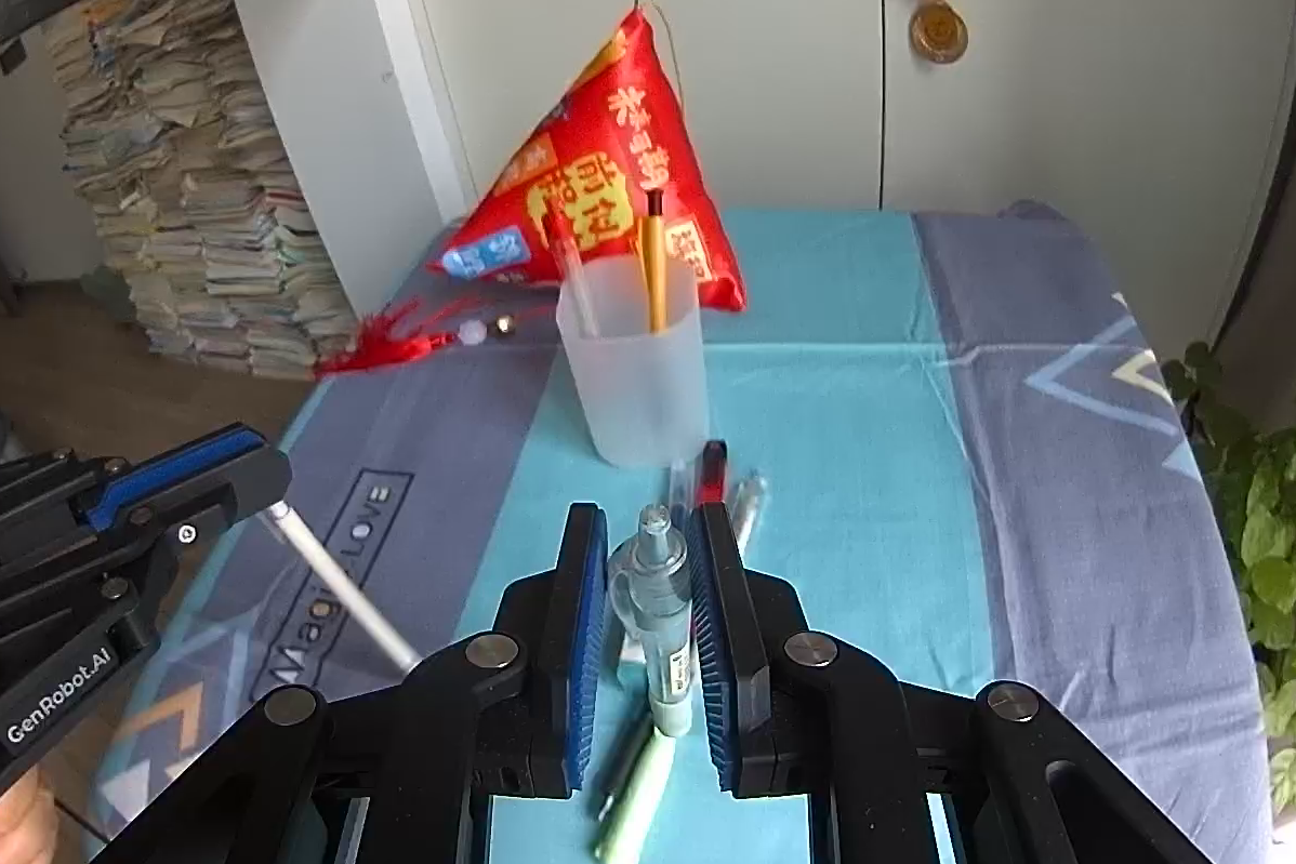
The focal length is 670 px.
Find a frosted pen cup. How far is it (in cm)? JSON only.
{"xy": [642, 384], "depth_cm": 31.4}
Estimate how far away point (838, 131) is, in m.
0.69
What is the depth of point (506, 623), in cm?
8.8
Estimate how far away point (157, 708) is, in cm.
25.2
